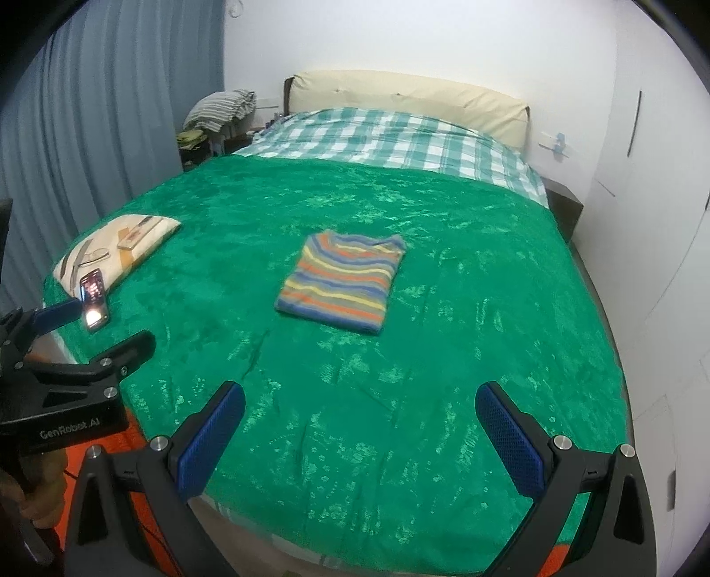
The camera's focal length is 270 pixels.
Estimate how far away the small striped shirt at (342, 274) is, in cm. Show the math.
Physical size ≈ 19.4 cm
Opposite edges: (297, 263), (391, 287)
Size in pixels = √((391 - 297)² + (287 - 263)²) = 97 px
Depth = focal length × physical size / size in pixels = 270 × 19.4 / 97 = 54.0 cm
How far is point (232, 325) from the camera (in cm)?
44.5
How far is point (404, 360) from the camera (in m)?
0.41
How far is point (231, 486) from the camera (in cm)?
27.1
